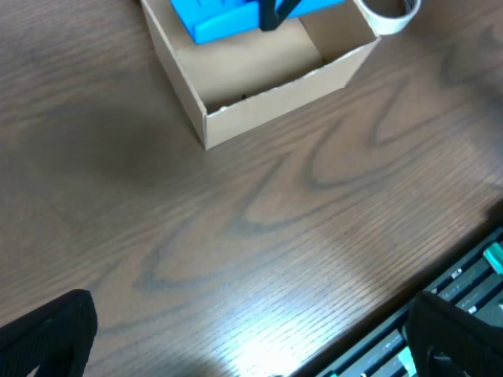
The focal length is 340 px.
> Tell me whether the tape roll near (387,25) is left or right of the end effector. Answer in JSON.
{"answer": "right"}
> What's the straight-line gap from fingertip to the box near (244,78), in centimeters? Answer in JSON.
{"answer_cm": 35.8}
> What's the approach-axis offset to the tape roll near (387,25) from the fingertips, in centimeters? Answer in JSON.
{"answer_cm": 40.7}
